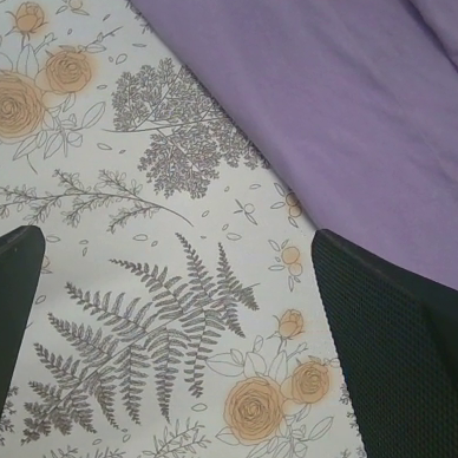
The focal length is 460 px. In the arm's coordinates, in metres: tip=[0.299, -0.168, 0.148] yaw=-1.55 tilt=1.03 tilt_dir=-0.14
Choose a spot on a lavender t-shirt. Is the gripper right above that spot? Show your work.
Lavender t-shirt: pixel (365, 39)
Spot straight below the gripper: (120, 241)
Offset right in the picture ≈ 0.171 m
Offset up in the picture ≈ 0.144 m
Picture right, in the arm's axes = (cos(yaw), sin(yaw)) = (cos(-1.55), sin(-1.55)) = (0.021, -1.000)
Picture up, in the arm's axes = (-sin(yaw), cos(yaw)) = (1.000, 0.021)
Move = offset right · picture right + offset up · picture up = 0.171 · (0.021, -1.000) + 0.144 · (1.000, 0.021) = (0.148, -0.168) m
Goal = tip + move = (0.299, -0.168) + (0.148, -0.168) = (0.447, -0.336) m
Length of the move = √(0.148² + (-0.168)²) = 0.224 m
Lined up (within 0.02 m)? 0.224 ≥ 0.02, so no
